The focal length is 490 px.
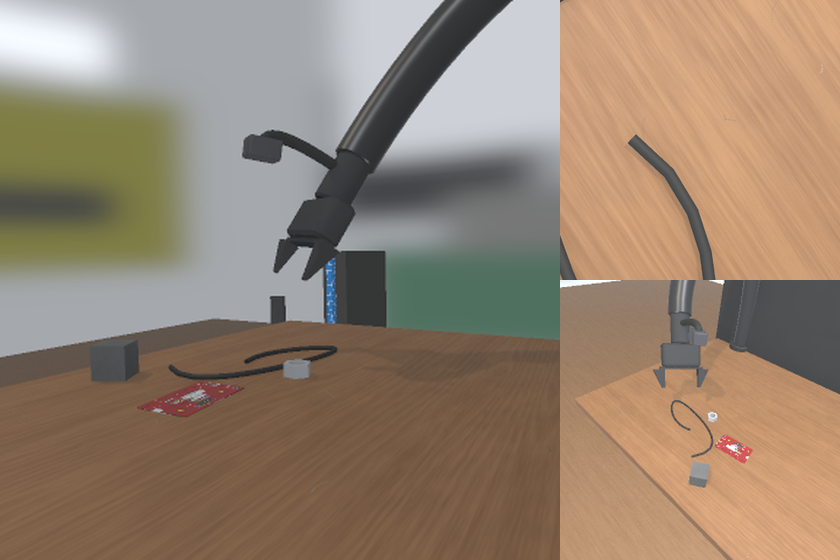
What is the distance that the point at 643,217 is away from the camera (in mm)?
229

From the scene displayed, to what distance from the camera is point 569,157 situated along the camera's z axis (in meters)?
0.225

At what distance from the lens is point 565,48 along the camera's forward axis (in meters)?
0.230

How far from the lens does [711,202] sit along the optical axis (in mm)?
235

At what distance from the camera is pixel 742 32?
9.68 inches

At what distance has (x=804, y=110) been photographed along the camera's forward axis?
24.7cm

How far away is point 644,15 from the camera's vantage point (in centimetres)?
23.8

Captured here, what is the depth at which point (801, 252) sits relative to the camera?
240 millimetres

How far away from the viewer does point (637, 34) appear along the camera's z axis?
23.7 centimetres
